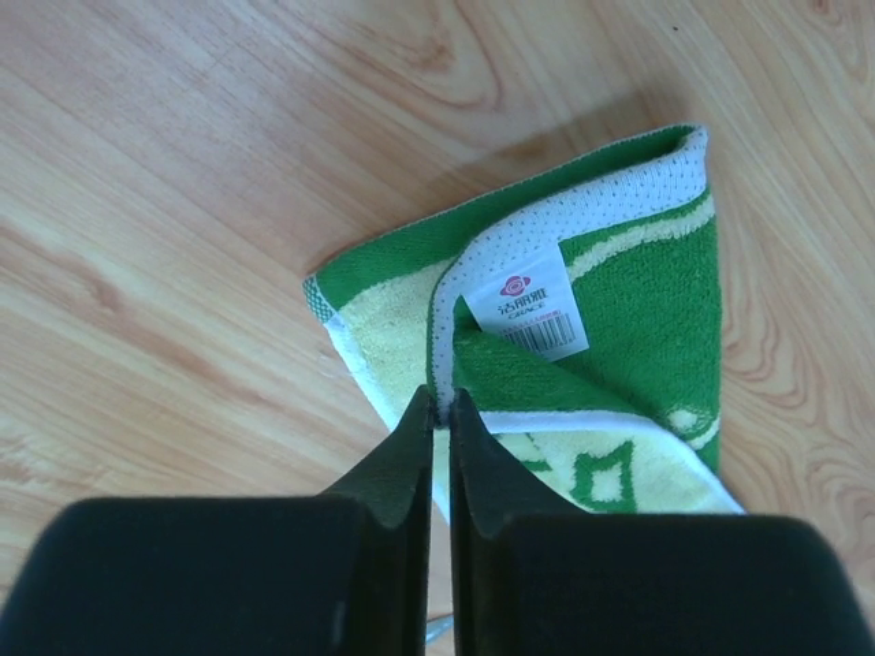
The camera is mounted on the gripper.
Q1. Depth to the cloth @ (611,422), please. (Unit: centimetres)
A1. 18.4 centimetres.

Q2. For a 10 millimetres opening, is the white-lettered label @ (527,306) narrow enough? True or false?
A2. False.

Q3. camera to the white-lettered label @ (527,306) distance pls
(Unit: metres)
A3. 0.162 metres.

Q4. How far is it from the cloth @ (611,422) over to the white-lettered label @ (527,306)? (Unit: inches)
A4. 2.2 inches.

